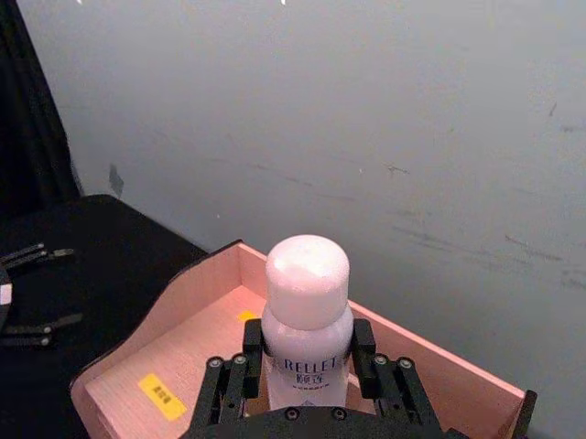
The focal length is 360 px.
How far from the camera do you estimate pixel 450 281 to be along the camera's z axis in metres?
0.337

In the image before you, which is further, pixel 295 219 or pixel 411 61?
pixel 295 219

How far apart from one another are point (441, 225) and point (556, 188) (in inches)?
3.57

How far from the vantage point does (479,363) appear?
35.1cm

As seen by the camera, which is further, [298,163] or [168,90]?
[168,90]

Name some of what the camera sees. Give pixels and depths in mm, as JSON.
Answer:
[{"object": "facial cleanser", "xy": [308, 274], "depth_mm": 131}]

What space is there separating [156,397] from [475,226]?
0.966 ft

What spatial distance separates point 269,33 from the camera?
36.1 centimetres

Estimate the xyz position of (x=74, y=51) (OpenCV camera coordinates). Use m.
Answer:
(-0.397, -0.309, 0.656)

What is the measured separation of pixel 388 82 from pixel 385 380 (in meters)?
0.250

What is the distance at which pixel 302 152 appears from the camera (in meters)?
0.395

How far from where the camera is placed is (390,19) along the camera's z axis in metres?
0.281

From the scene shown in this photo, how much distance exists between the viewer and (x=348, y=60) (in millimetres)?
318

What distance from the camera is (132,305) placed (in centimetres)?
49.4

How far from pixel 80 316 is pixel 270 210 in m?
0.242

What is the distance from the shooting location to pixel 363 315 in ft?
0.947

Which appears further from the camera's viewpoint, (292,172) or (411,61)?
(292,172)

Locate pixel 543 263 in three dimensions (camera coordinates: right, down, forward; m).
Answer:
(0.197, 0.034, 0.278)
